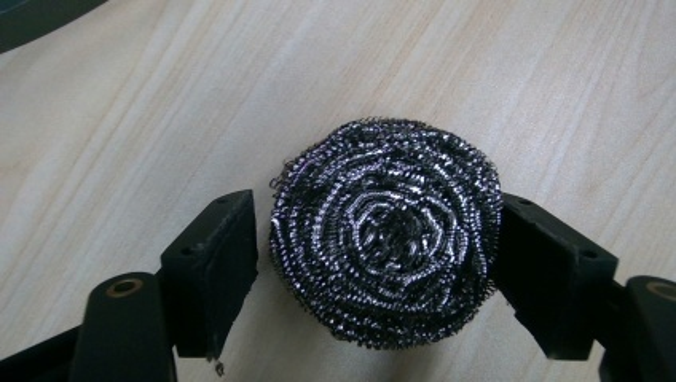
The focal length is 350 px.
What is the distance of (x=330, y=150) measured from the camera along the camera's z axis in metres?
0.09

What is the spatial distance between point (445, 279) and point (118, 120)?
116 millimetres

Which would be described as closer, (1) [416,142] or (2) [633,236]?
(1) [416,142]

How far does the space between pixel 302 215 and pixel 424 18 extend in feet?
0.30

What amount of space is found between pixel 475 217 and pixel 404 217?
0.057 ft

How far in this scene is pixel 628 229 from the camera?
120 millimetres

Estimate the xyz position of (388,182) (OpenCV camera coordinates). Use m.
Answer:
(0.012, -0.002, 0.081)

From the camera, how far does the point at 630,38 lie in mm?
128

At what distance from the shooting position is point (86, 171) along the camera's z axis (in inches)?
4.56

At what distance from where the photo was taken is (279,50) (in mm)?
123

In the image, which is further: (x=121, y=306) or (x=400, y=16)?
(x=400, y=16)

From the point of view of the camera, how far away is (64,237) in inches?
4.46

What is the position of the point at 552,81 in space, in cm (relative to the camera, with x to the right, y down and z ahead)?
(7.8, -4.0, 12.5)

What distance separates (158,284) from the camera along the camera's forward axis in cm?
6.3

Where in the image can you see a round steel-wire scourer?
(383, 239)

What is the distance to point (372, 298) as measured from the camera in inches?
3.01

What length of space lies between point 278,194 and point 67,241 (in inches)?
3.15
